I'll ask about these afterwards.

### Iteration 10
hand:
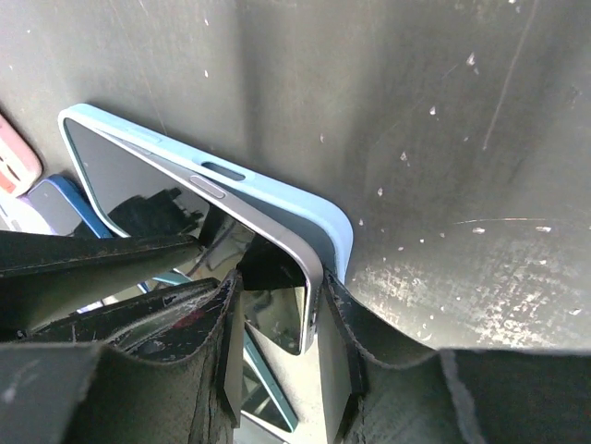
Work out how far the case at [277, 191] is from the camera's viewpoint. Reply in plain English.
The camera is separated from the case at [277, 191] by 127 millimetres.
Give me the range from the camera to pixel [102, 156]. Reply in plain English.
The camera sees pixel [102, 156] at a depth of 167 millimetres.

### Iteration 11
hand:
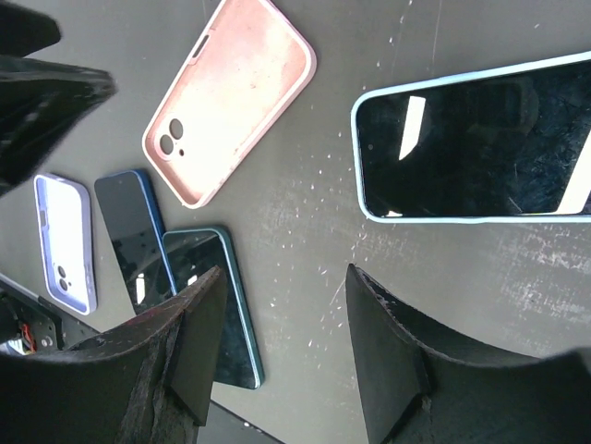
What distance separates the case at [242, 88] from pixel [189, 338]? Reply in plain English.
The vector from the case at [242, 88] to pixel [189, 338] has a length of 197 millimetres.
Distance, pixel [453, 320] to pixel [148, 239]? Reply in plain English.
As the crow flies, pixel [453, 320] to pixel [148, 239] is 255 millimetres.
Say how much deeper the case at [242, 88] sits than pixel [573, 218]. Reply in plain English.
The additional distance from the camera to the case at [242, 88], beyond pixel [573, 218], is 77 millimetres.

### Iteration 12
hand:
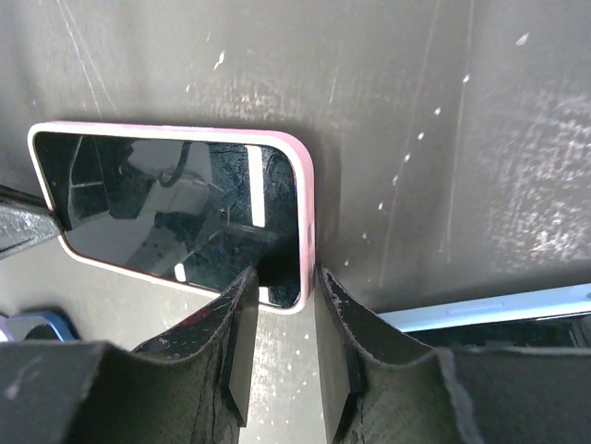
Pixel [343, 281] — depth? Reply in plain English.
The distance between the lens and pixel [343, 281] is 148 millimetres.
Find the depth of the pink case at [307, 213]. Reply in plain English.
From the lens, the pink case at [307, 213] is about 134 millimetres away.
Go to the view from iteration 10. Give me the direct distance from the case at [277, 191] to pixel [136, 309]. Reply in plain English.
In the real scene, the case at [277, 191] and pixel [136, 309] are separated by 61 millimetres, point to point.
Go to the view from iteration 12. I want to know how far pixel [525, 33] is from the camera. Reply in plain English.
From where the picture was taken, pixel [525, 33] is about 96 millimetres away.
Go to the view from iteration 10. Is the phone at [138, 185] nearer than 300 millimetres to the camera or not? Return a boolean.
true
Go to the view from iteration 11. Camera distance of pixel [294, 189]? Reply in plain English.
Pixel [294, 189] appears at a camera distance of 250 millimetres.
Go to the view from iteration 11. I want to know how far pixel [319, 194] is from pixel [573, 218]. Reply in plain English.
The segment joining pixel [319, 194] and pixel [573, 218] has a length of 138 millimetres.
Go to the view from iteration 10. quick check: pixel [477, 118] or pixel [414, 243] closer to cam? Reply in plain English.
Comparing pixel [477, 118] and pixel [414, 243], the smaller distance from the camera belongs to pixel [477, 118].
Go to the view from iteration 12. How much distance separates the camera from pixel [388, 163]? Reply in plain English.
The distance from the camera to pixel [388, 163] is 124 millimetres.
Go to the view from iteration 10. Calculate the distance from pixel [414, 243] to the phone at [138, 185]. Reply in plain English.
As the crow flies, pixel [414, 243] to the phone at [138, 185] is 120 millimetres.
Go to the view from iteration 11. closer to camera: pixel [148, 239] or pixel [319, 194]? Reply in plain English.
Checking pixel [148, 239] against pixel [319, 194], the one with less depth is pixel [319, 194].
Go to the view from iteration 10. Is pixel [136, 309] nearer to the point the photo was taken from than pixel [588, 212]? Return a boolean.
false
